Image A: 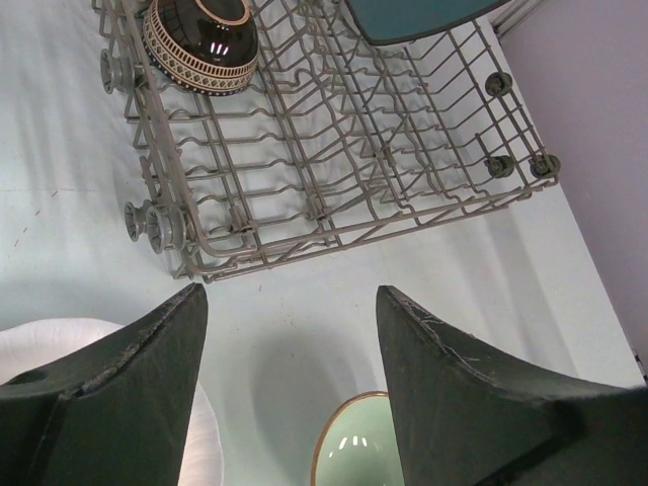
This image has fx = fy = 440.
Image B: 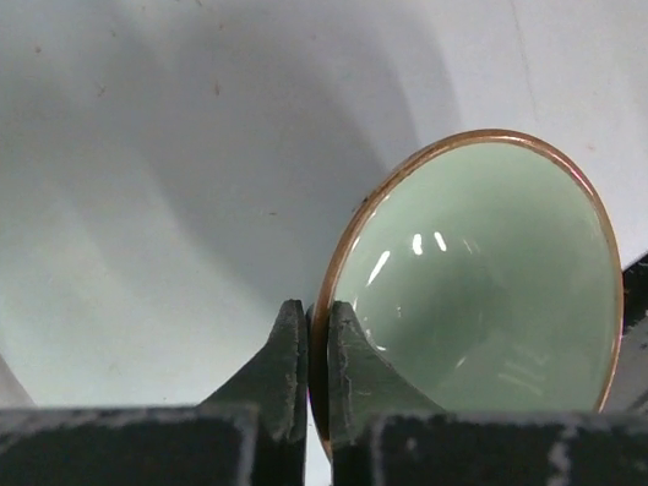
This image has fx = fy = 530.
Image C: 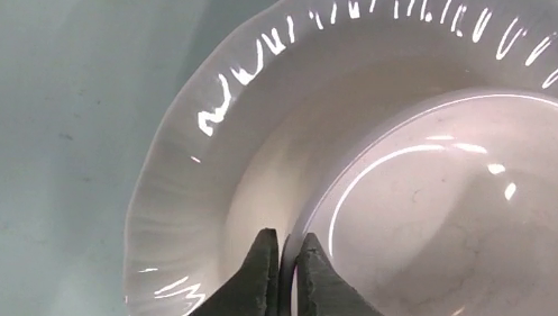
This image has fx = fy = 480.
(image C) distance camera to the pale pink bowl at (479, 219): 15.4cm
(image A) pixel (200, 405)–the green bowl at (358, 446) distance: 14.1cm
